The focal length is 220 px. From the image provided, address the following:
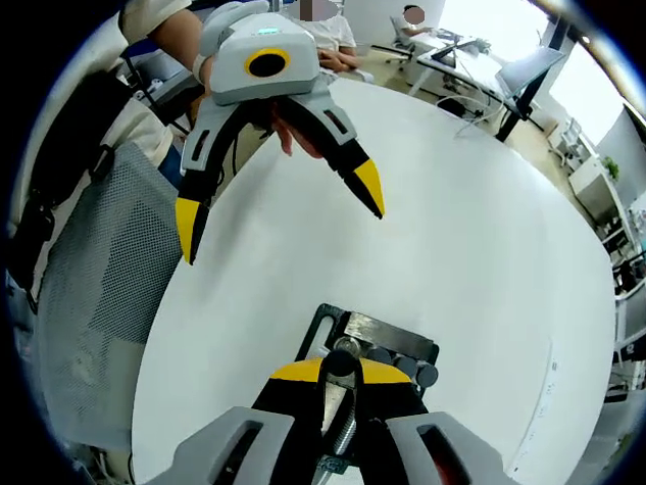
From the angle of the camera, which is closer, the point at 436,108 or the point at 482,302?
the point at 482,302

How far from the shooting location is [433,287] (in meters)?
0.217

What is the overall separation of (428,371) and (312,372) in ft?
0.341

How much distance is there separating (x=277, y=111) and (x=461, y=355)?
1.043ft

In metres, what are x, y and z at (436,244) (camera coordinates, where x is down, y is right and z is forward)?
(0.001, 0.139, 0.240)

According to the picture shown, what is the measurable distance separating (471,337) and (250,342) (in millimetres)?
248

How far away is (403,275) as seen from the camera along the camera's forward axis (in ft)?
0.733

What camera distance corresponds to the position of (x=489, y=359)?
0.176 meters

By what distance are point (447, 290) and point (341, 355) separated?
16.6 centimetres

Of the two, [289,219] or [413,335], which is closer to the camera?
[413,335]

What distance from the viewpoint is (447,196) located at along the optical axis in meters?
0.273

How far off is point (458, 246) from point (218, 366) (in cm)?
31.6

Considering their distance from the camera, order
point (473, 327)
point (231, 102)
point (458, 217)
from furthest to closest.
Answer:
point (458, 217), point (473, 327), point (231, 102)

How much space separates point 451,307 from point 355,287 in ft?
0.381

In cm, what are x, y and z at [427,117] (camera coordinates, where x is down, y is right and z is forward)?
(-27.1, 21.7, 36.8)

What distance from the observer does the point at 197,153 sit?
13.3cm

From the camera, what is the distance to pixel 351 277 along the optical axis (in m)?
0.222

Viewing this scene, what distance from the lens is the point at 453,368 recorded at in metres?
0.177

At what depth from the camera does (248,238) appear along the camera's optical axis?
0.240m

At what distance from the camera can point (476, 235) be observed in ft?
0.811

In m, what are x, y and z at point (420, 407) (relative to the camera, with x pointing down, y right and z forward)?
(0.054, 0.032, 0.050)

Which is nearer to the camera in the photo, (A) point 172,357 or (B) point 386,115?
(A) point 172,357

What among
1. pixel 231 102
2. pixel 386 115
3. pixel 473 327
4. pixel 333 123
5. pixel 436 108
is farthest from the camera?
pixel 436 108
